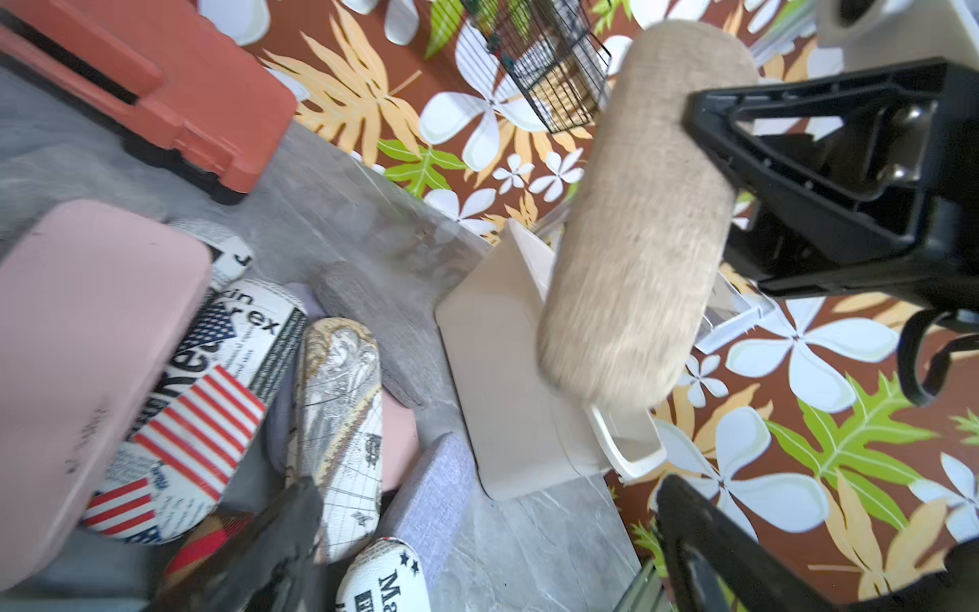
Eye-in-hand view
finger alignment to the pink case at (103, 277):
195 millimeters to the left and 20 millimeters up.
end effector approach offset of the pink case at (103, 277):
99 millimeters.
